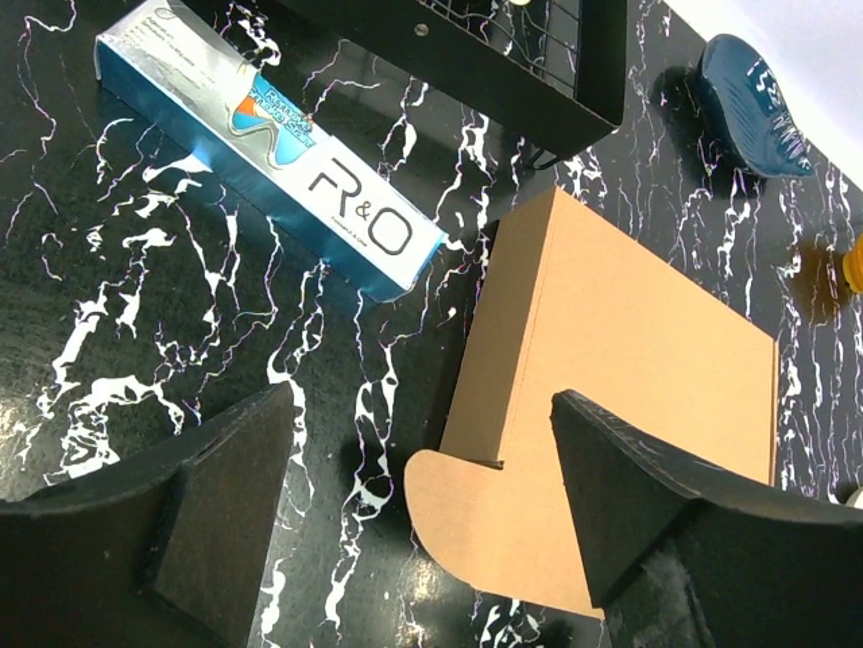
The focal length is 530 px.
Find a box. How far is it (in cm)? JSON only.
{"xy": [163, 61], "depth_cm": 24.4}
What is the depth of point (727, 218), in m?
0.556
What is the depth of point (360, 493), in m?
0.298
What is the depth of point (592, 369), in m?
0.323
